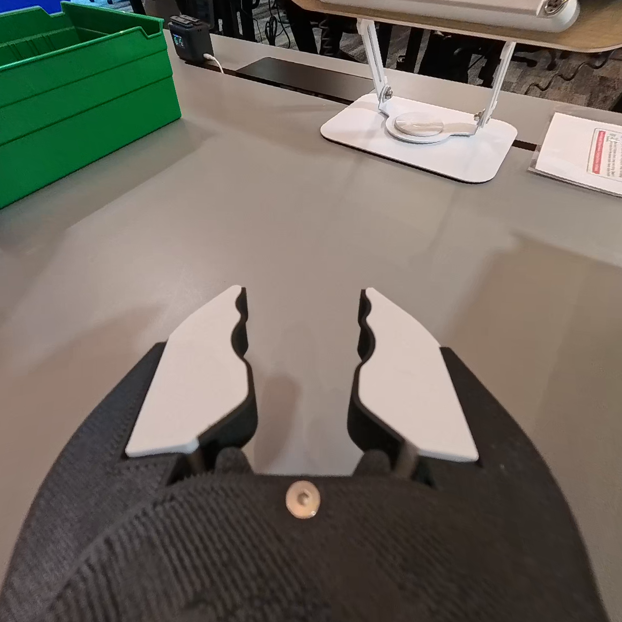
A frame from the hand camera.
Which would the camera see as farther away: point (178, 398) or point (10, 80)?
point (10, 80)

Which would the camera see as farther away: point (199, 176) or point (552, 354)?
point (199, 176)

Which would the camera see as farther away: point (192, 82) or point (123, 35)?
point (192, 82)

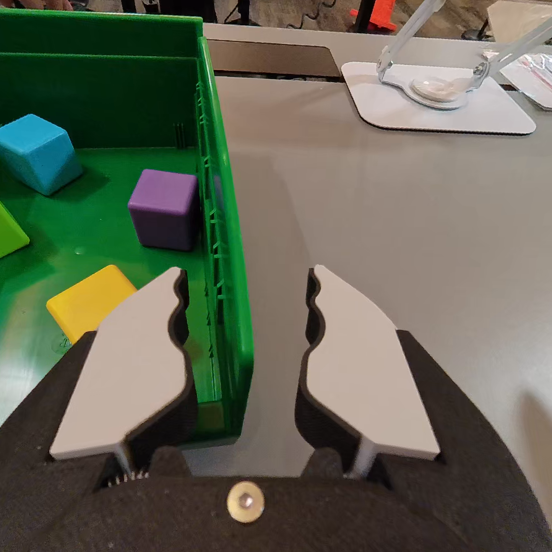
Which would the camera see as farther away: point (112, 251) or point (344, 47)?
point (344, 47)

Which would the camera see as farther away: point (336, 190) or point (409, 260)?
point (336, 190)

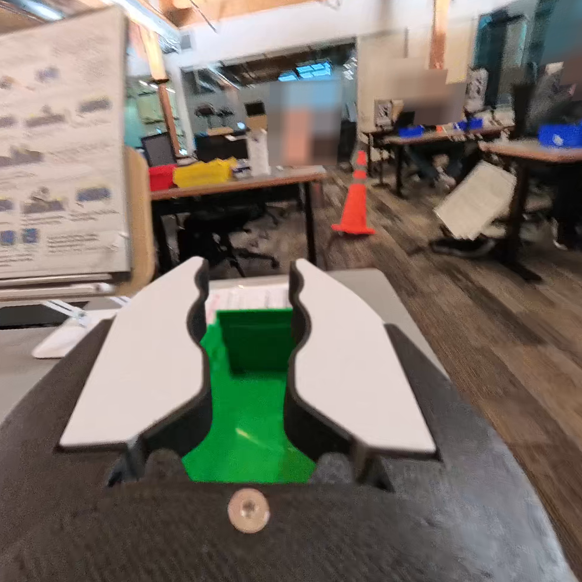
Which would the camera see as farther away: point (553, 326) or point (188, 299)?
point (553, 326)

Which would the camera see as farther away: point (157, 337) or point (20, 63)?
point (20, 63)

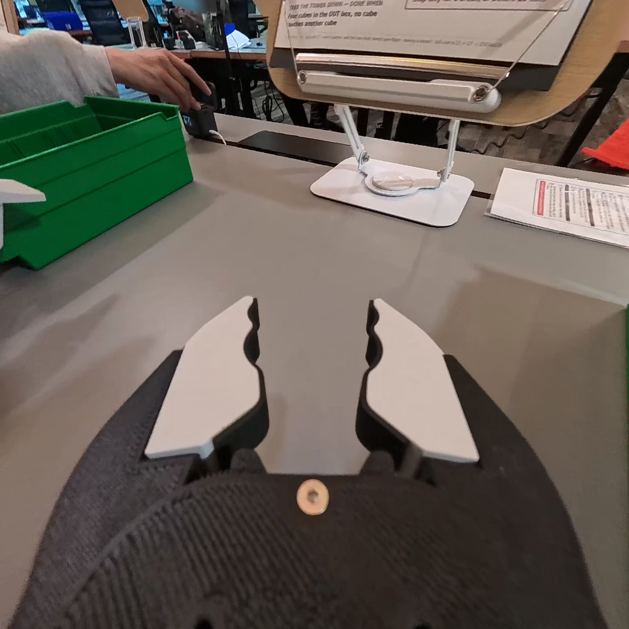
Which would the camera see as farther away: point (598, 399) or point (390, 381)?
point (598, 399)

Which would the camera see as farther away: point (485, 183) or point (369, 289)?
point (485, 183)

